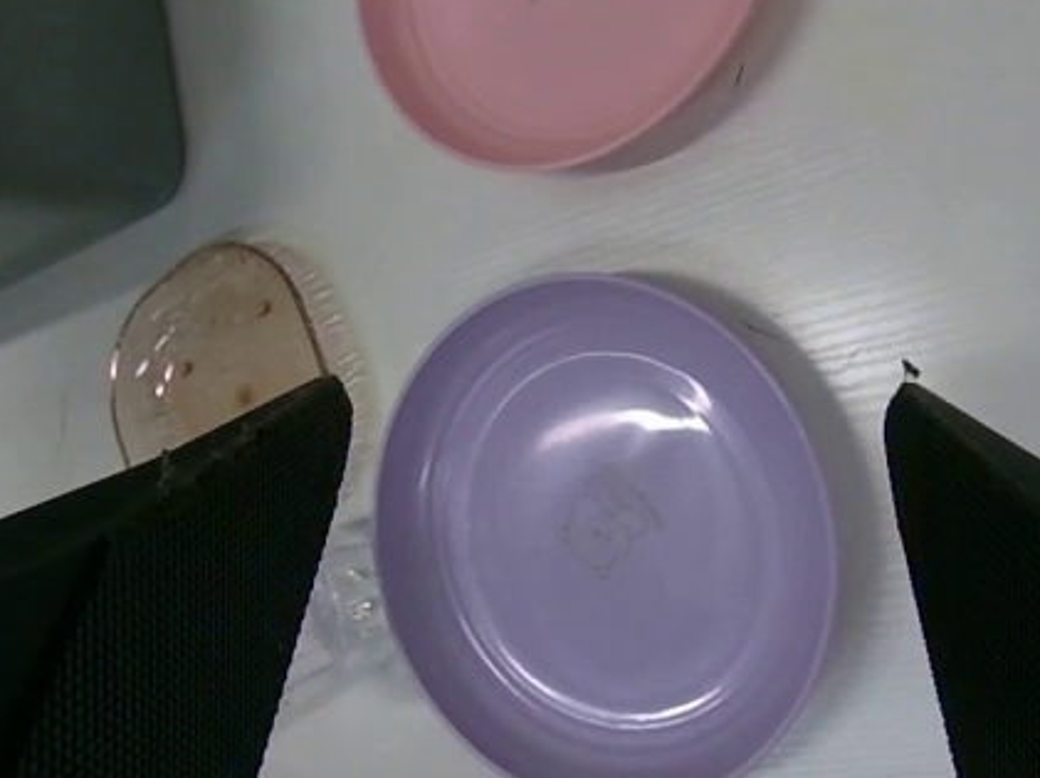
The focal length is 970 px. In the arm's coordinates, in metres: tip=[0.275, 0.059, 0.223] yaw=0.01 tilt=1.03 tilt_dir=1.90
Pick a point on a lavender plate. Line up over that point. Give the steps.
Lavender plate: at (611, 556)
Where the gripper would land: (922, 377)
Offset right in the picture ≈ -0.121 m
Offset up in the picture ≈ -0.072 m
Picture right, in the arm's axes = (cos(yaw), sin(yaw)) = (cos(0.01), sin(0.01)) = (1.000, 0.010)
Picture up, in the arm's axes = (-sin(yaw), cos(yaw)) = (-0.010, 1.000)
Move = offset right * picture right + offset up * picture up = -0.121 * (1.000, 0.010) + (-0.072) * (-0.010, 1.000) = (-0.120, -0.073) m
New position = tip + move = (0.275, 0.059) + (-0.120, -0.073) = (0.155, -0.014) m
Length of the move = sqrt((-0.120)^2 + (-0.073)^2) = 0.140 m
Lined up before the move (within 0.02 m)? 0.140 >= 0.02, so no
